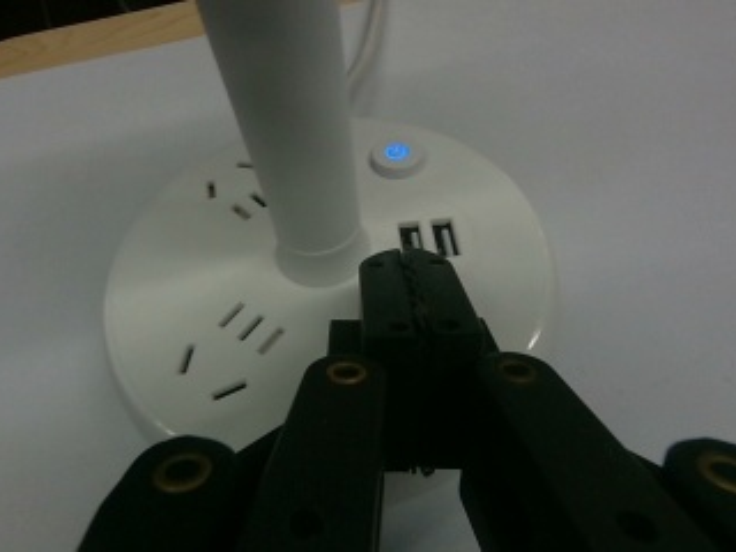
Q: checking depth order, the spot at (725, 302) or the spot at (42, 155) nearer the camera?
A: spot at (725, 302)
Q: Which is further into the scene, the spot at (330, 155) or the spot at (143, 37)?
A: spot at (143, 37)
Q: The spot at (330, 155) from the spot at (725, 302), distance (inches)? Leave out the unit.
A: 5.0
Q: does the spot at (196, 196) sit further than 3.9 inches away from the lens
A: yes
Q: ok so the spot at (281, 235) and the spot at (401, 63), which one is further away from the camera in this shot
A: spot at (401, 63)
